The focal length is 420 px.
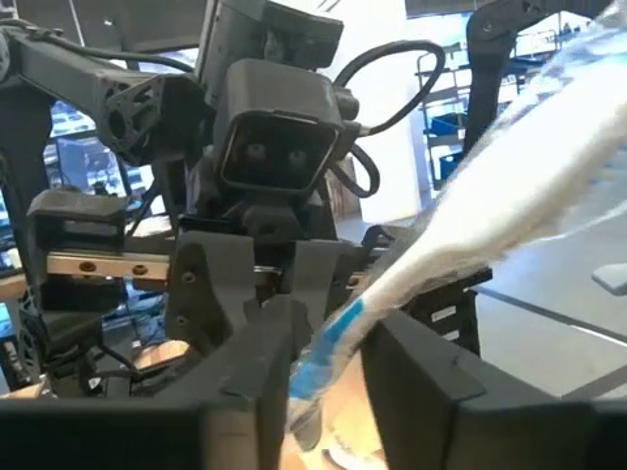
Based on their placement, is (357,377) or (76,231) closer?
(76,231)

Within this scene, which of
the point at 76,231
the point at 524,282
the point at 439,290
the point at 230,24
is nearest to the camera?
the point at 76,231

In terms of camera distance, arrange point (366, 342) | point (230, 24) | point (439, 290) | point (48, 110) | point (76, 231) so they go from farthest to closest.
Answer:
point (439, 290) → point (48, 110) → point (230, 24) → point (76, 231) → point (366, 342)

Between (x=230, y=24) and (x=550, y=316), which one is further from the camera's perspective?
(x=550, y=316)

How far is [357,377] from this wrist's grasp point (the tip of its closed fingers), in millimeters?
430

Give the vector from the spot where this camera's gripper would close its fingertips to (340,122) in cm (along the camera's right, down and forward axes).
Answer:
(0.6, -6.7, 6.8)

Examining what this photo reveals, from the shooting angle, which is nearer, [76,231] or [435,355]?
[435,355]

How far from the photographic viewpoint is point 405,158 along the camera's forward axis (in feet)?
15.043

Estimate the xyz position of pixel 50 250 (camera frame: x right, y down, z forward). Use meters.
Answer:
(-0.109, 0.006, 0.168)

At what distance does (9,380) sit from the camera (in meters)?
2.057

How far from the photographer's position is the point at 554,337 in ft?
6.907

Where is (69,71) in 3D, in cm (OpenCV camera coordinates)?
(-18.7, -12.6, 31.5)

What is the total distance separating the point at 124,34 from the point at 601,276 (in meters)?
4.424

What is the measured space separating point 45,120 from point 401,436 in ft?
1.626

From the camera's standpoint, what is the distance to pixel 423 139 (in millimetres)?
4661

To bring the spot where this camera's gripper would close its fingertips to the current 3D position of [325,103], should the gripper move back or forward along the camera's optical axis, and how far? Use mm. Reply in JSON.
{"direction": "forward", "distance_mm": 70}

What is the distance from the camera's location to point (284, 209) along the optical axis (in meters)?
0.199

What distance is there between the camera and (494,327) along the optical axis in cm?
232.1

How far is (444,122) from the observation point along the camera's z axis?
468.6cm

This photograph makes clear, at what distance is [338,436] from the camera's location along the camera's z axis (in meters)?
0.414

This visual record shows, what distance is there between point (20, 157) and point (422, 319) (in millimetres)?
575

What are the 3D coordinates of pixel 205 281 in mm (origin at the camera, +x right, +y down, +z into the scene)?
(-43, 19, 167)

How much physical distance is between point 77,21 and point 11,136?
168.40 inches

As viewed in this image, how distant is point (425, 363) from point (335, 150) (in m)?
0.131

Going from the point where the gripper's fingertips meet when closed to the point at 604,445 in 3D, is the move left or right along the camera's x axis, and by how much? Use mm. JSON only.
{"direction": "right", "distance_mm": 20}

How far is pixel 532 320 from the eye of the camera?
2306mm

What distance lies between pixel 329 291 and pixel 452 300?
545mm
